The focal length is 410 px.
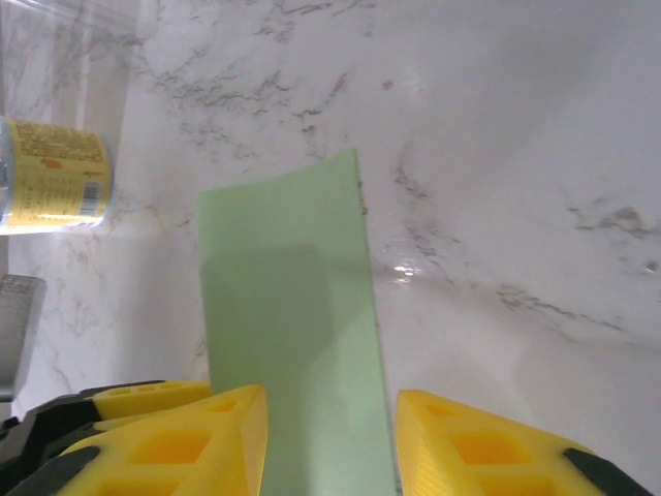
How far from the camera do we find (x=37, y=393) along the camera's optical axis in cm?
45.0

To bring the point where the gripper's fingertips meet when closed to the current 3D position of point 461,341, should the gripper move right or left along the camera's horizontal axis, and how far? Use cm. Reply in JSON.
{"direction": "right", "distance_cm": 4.0}

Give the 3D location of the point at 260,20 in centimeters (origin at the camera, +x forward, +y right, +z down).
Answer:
(18.5, -3.2, -10.6)

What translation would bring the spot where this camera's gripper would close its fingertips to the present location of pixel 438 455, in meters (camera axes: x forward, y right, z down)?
(-0.031, 0.016, -0.005)

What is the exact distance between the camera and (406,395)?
0.085 metres

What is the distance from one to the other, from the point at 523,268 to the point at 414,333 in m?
0.042

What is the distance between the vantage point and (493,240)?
119 millimetres

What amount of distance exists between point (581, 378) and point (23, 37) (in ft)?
1.978

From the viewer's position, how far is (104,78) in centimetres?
30.6

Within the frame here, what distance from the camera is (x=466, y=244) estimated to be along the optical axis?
0.408 ft

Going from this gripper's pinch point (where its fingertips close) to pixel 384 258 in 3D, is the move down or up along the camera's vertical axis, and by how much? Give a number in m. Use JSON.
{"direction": "up", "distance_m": 0.033}

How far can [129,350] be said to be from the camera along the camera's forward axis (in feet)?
0.941

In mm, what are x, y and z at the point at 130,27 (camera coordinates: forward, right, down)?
(275, -136, -153)

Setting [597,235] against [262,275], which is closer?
[597,235]

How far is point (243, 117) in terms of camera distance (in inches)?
7.70

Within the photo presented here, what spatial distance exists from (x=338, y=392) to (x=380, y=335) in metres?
0.033

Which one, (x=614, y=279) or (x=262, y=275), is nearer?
(x=614, y=279)

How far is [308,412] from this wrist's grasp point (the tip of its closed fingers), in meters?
0.085

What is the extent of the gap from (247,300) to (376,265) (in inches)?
3.06

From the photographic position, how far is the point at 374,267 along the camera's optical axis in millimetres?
147

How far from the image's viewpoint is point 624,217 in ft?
0.322

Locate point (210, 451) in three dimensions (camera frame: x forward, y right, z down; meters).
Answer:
(0.064, -0.019, 0.031)

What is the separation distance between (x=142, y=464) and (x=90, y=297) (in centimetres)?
32.4

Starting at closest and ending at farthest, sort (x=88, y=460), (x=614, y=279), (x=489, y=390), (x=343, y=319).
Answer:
1. (x=88, y=460)
2. (x=614, y=279)
3. (x=489, y=390)
4. (x=343, y=319)

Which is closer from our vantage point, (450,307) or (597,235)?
(597,235)

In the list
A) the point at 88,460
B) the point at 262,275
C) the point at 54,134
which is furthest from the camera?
the point at 54,134

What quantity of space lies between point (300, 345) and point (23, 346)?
105mm
